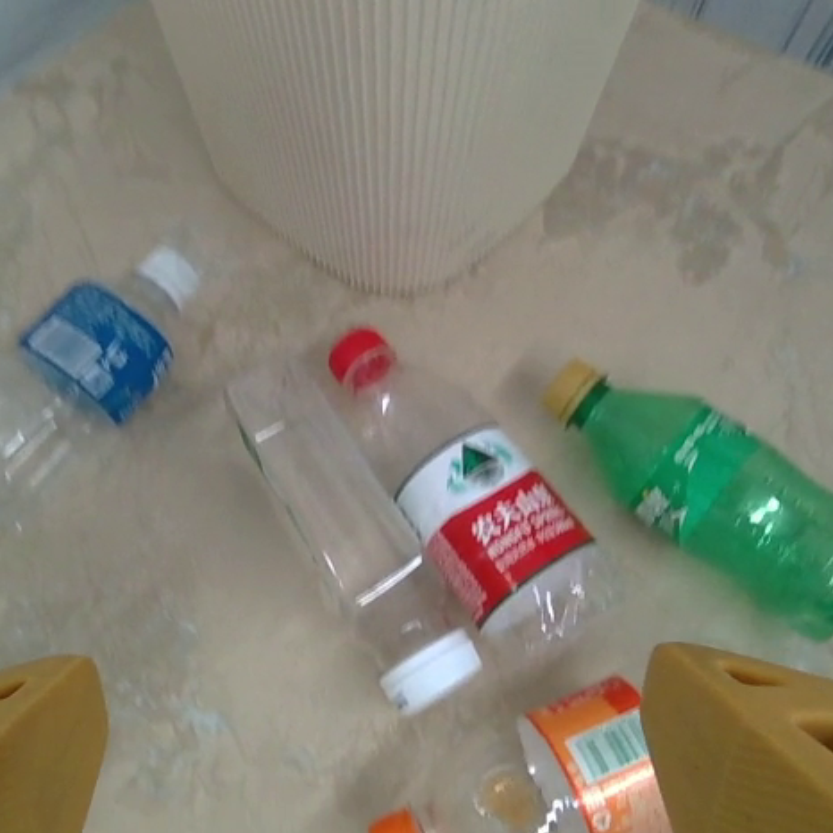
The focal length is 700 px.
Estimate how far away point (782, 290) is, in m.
0.400
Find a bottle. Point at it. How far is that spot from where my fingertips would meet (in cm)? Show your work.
Where the fingertips would meet: pixel (367, 678), depth ~ 9.4 cm
Bottle: pixel (803, 546), depth ~ 28.4 cm
Ahead = object depth - fingertip depth = 28.4 - 9.4 = 19.0 cm
Right of the fingertips ~ 18.1 cm
Down from the fingertips ~ 1.6 cm
Total distance = sqrt(ahead**2 + right**2 + down**2) = sqrt(19.0**2 + 18.1**2 + 1.6**2) = 26.3 cm
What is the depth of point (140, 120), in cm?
47.5
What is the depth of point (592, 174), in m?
0.443
